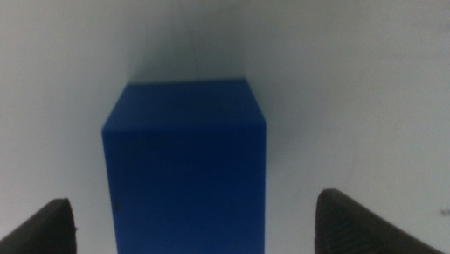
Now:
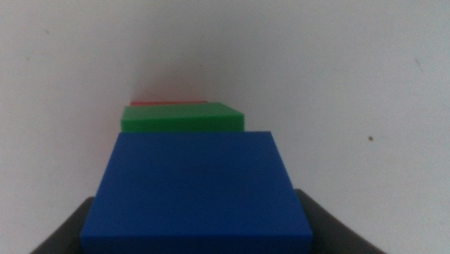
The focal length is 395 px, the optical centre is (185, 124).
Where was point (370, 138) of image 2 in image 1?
out of view
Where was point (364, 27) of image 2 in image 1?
out of view
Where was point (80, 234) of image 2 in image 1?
on the gripper
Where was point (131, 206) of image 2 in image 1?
on the gripper
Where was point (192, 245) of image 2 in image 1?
moved
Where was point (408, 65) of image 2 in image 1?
out of view
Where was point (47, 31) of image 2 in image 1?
out of view
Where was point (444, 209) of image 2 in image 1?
out of view
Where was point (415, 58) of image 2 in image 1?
out of view
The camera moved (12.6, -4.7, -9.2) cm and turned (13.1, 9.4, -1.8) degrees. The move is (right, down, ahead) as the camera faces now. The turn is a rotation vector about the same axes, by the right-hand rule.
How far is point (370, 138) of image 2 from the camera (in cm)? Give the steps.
Match in image 1: out of view, so can't triangulate
Estimated depth ≈ 28.6 cm
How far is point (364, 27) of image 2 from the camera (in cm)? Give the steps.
Match in image 1: out of view, so can't triangulate
Estimated depth ≈ 27.5 cm
